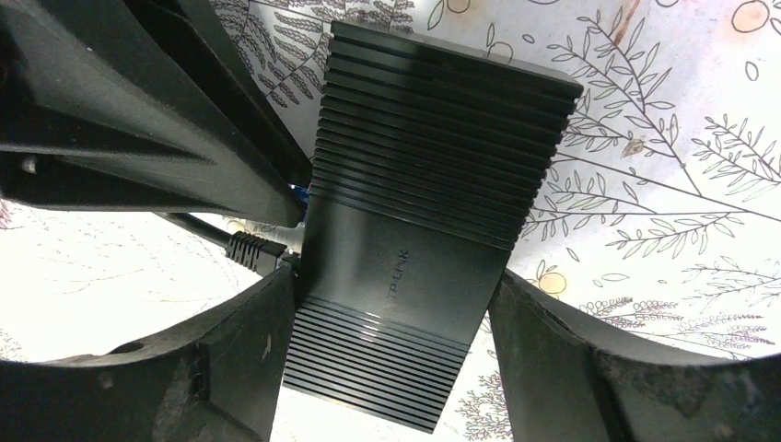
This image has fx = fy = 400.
Operator: How far is the black plug at (256, 249) laterally from where the fingertips are (mm)?
Robot: Left by 52 mm.
Operator: How far is the black ribbed switch at (406, 229) laterally from where the fingertips are (mm)?
Robot: Right by 5 mm.
Operator: How far must you still advance to be level with the black plug at (256, 249) (mm)?
Robot: About 10 mm.
